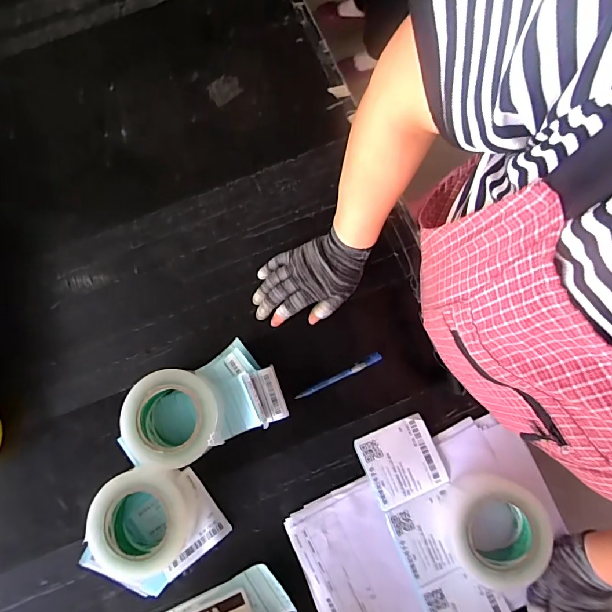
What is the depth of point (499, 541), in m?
0.489
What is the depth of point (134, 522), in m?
0.477
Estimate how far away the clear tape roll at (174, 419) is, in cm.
52.5
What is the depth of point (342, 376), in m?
0.556
